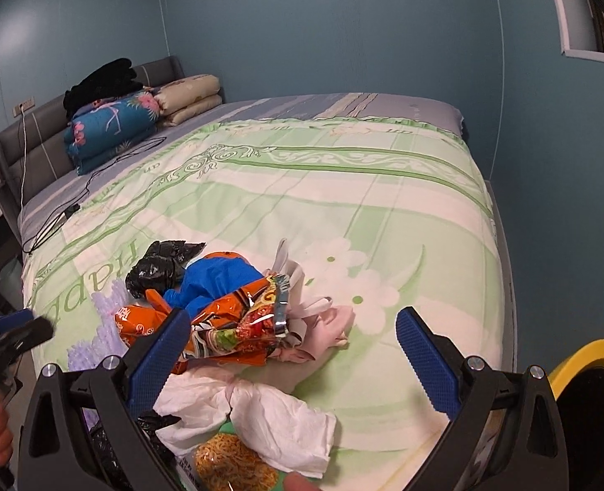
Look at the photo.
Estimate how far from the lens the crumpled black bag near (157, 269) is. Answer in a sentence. The range from the camera to the crumpled black bag near (157, 269) is 9.8 in.
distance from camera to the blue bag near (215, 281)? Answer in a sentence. The blue bag near (215, 281) has a depth from the camera of 7.8 in.
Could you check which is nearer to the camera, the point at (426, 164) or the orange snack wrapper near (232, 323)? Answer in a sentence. Of the orange snack wrapper near (232, 323) and the point at (426, 164), the one nearer the lens is the orange snack wrapper near (232, 323).
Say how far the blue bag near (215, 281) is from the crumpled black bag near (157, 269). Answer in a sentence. Measured in 3D, the distance from the blue bag near (215, 281) to the crumpled black bag near (157, 269) is 4.1 in.
